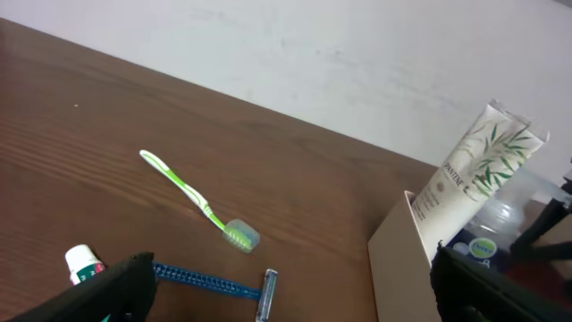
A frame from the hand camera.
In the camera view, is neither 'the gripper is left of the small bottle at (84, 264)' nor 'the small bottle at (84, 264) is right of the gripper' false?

no

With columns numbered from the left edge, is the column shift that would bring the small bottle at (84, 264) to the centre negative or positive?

positive

